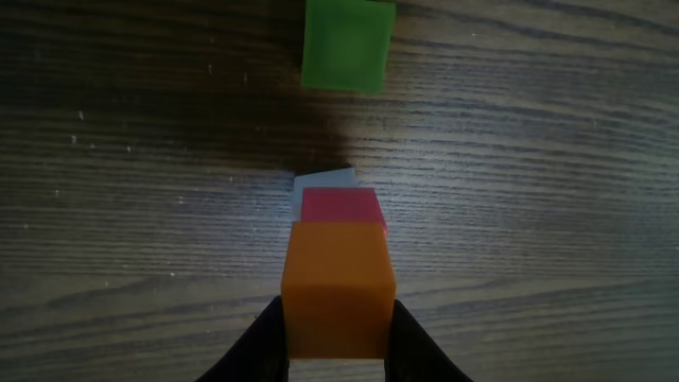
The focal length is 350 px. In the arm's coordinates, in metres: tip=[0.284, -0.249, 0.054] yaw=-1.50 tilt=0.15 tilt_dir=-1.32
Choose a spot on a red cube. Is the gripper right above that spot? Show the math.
Red cube: pixel (342, 205)
Where the gripper would land: (332, 319)
Offset right in the picture ~ 0.005 m
Offset up in the picture ~ 0.021 m
Picture right, in the arm's axes = (cos(yaw), sin(yaw)) = (cos(-1.50), sin(-1.50)) = (0.071, -0.997)
Picture up, in the arm's axes = (-sin(yaw), cos(yaw)) = (0.997, 0.071)
Move = offset right * picture right + offset up * picture up = 0.005 * (0.071, -0.997) + 0.021 * (0.997, 0.071) = (0.021, -0.003) m
Target = tip + move = (0.284, -0.249) + (0.021, -0.003) = (0.305, -0.252) m
Distance to move = sqrt(0.021**2 + (-0.003)**2) = 0.021 m
Lined up (within 0.02 m)? 0.021 >= 0.02, so no
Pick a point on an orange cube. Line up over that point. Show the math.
Orange cube: pixel (337, 280)
Where the gripper would land: (332, 319)
Offset right in the picture ~ 0.000 m
Offset up in the picture ~ 0.020 m
Picture right, in the arm's axes = (cos(yaw), sin(yaw)) = (cos(-1.50), sin(-1.50)) = (0.071, -0.997)
Picture up, in the arm's axes = (-sin(yaw), cos(yaw)) = (0.997, 0.071)
Move = offset right * picture right + offset up * picture up = 0.000 * (0.071, -0.997) + 0.020 * (0.997, 0.071) = (0.020, 0.001) m
Target = tip + move = (0.284, -0.249) + (0.020, 0.001) = (0.304, -0.248) m
Distance to move = sqrt(0.020**2 + 0.001**2) = 0.02002 m
Lined up to begin with (within 0.02 m)? 0.02002 >= 0.02, so no
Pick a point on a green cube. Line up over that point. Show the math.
Green cube: pixel (347, 44)
Where the gripper would land: (332, 319)
Offset right in the picture ~ 0.008 m
Offset up in the picture ~ 0.070 m
Picture right, in the arm's axes = (cos(yaw), sin(yaw)) = (cos(-1.50), sin(-1.50)) = (0.071, -0.997)
Picture up, in the arm's axes = (-sin(yaw), cos(yaw)) = (0.997, 0.071)
Move = offset right * picture right + offset up * picture up = 0.008 * (0.071, -0.997) + 0.070 * (0.997, 0.071) = (0.070, -0.003) m
Target = tip + move = (0.284, -0.249) + (0.070, -0.003) = (0.354, -0.252) m
Distance to move = sqrt(0.070**2 + (-0.003)**2) = 0.070 m
Lined up to begin with (within 0.02 m)? 0.070 >= 0.02, so no
